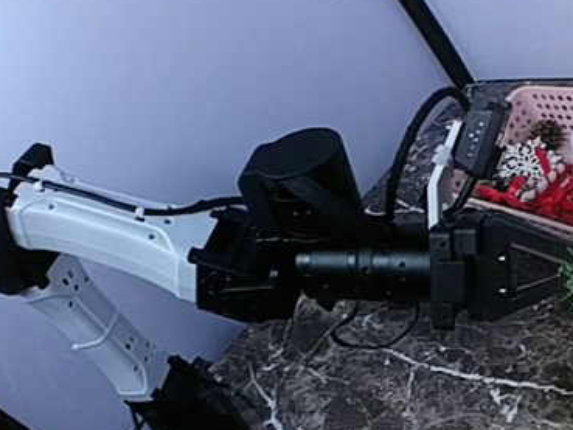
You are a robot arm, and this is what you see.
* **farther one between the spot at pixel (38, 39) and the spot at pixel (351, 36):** The spot at pixel (351, 36)
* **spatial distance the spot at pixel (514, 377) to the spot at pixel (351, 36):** 665mm
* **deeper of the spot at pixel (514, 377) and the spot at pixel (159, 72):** The spot at pixel (159, 72)
